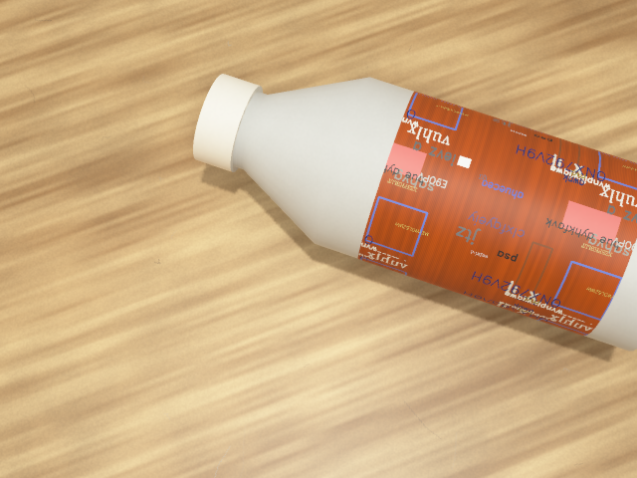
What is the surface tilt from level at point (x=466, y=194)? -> roughly 16 deg
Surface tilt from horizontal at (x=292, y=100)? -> roughly 39 deg
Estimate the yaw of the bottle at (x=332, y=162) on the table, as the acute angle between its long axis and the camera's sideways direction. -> roughly 19 deg
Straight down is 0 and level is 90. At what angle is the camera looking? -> roughly 15 deg
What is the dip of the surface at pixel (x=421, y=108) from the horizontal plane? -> roughly 36 deg
